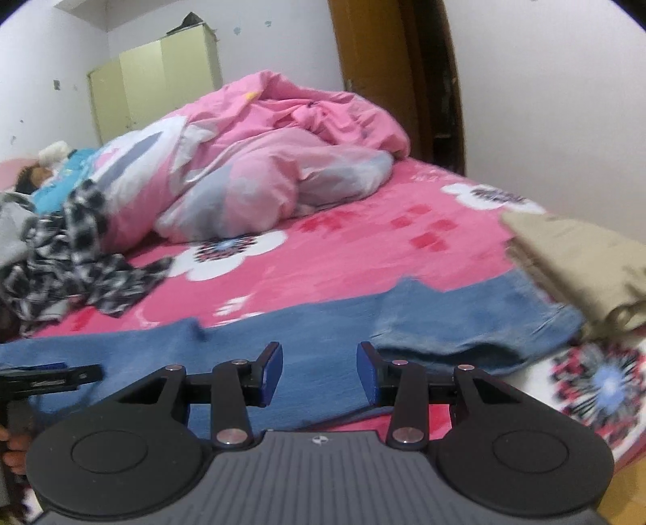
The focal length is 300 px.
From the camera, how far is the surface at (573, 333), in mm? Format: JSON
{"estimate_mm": 185}
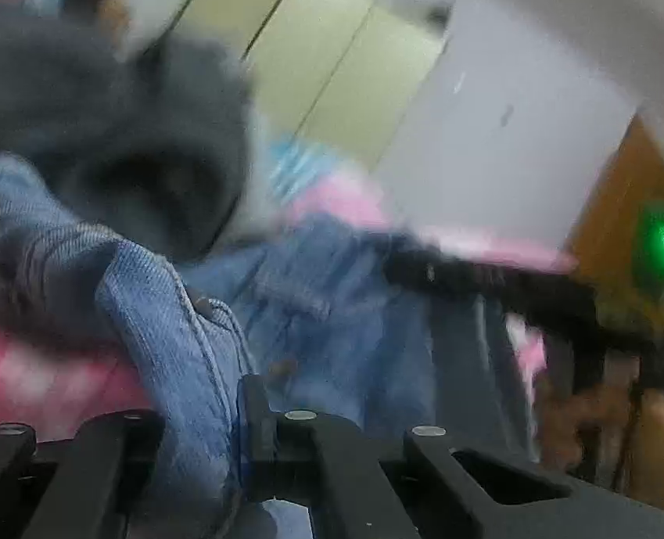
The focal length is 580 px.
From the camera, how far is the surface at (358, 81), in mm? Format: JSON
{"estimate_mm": 2362}
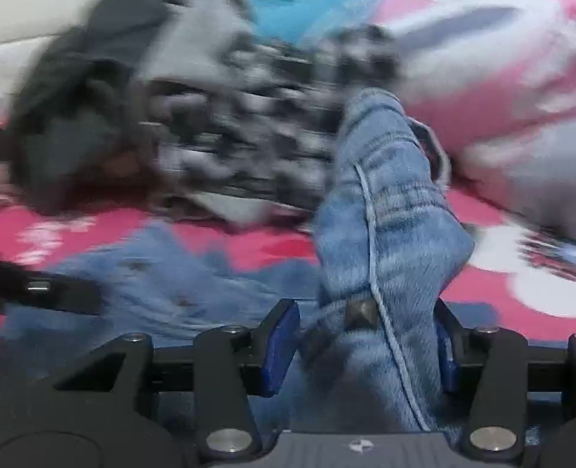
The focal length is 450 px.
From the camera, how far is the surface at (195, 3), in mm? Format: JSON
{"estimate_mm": 565}
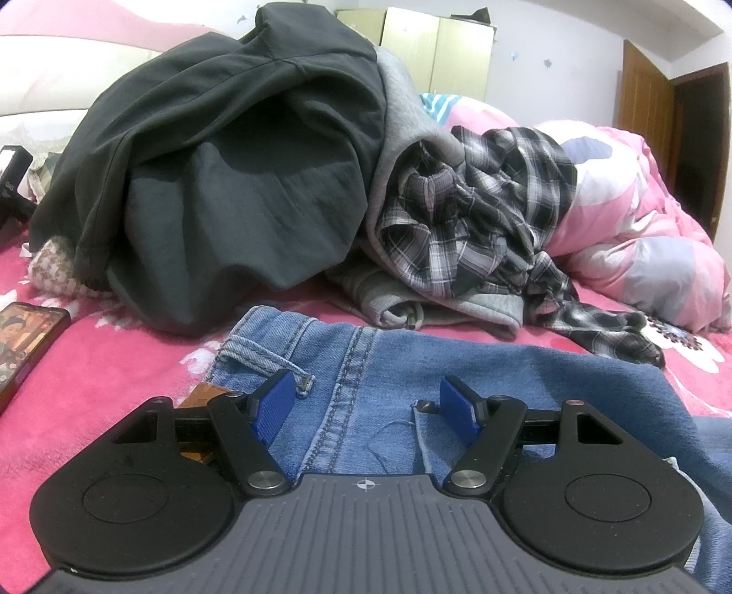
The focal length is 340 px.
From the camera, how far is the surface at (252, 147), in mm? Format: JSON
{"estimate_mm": 206}
